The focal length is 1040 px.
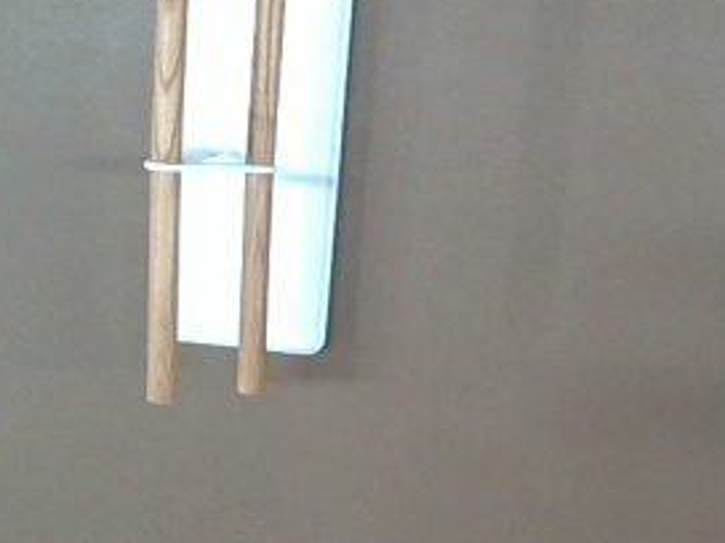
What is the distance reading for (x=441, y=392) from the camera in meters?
0.65

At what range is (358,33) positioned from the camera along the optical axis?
0.62m

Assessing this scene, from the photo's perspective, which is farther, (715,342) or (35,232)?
(35,232)

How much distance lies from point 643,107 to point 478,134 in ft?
0.33

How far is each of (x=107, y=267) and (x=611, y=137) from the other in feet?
1.05

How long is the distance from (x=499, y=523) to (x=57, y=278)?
31.7cm

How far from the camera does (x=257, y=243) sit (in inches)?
21.39

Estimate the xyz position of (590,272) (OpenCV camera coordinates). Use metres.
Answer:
(0.140, 0.001, 0.623)

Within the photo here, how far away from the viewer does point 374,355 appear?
0.65 metres

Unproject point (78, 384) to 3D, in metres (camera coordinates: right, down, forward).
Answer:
(-0.177, 0.072, 0.677)

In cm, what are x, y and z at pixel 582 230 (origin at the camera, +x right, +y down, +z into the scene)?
(13.5, -2.5, 61.9)

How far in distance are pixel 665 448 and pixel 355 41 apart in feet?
1.03

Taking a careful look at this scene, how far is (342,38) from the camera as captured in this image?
0.61 m

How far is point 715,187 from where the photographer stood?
604mm

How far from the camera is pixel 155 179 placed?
0.52 metres

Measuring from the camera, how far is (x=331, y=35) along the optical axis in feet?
2.02

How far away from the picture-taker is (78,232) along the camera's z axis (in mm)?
661

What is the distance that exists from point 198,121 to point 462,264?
0.18m

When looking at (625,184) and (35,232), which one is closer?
(625,184)

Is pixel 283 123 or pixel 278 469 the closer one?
pixel 283 123

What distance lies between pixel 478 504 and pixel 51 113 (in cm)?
35.7
